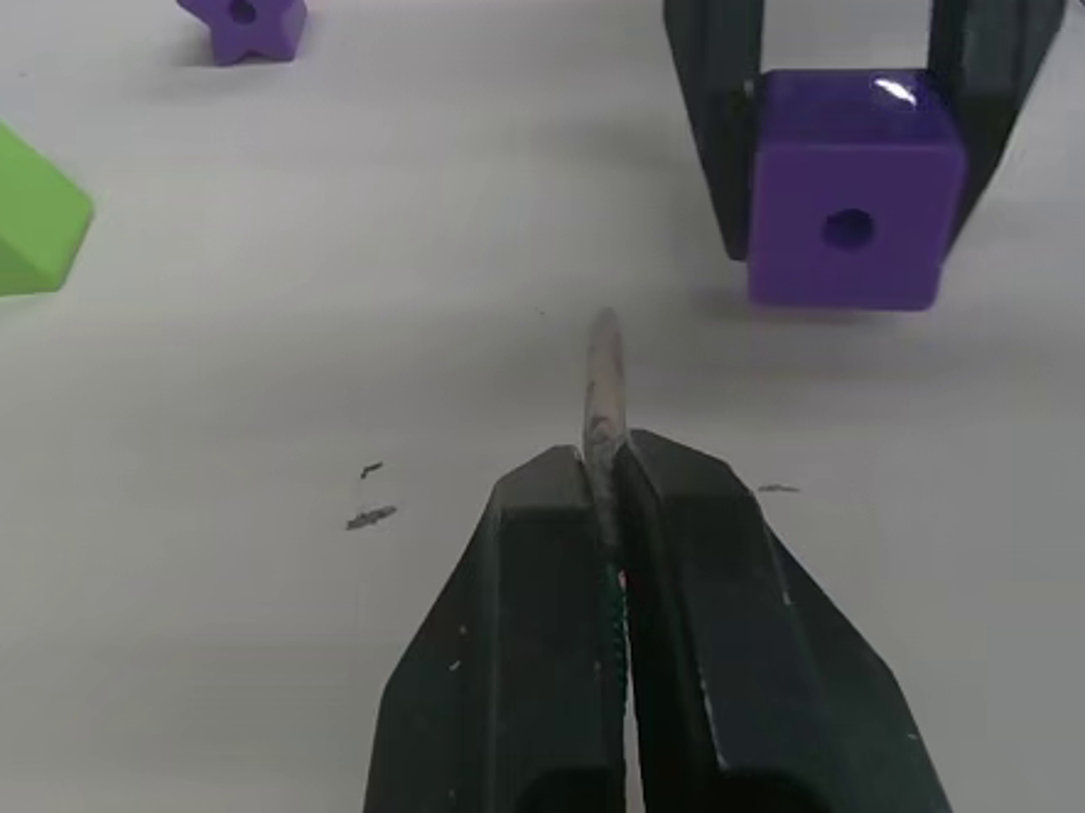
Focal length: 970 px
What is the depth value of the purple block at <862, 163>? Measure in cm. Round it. 14 cm.
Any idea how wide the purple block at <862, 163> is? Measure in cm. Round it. 3 cm.
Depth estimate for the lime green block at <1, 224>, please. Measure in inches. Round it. 8 in.
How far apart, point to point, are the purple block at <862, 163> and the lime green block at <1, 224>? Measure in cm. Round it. 16 cm.
